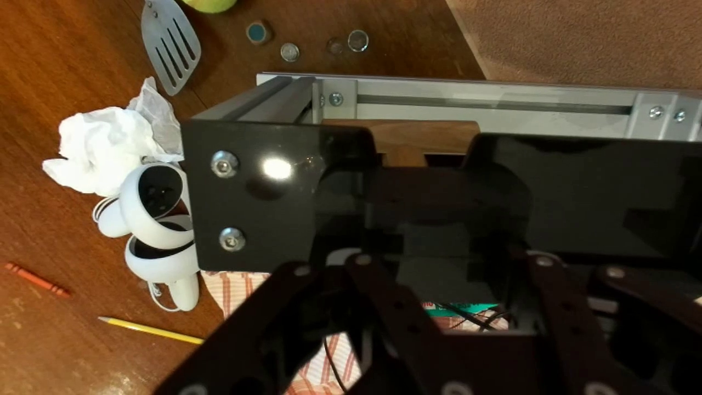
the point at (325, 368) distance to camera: 49.1 centimeters
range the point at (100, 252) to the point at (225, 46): 30.8 centimeters
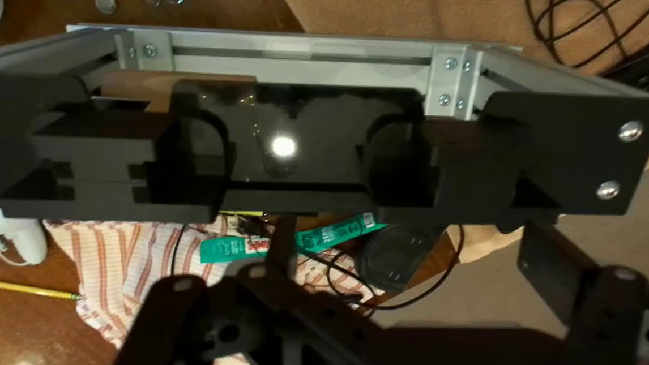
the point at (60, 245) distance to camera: 54.5 centimeters
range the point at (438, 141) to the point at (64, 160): 17.5 centimeters
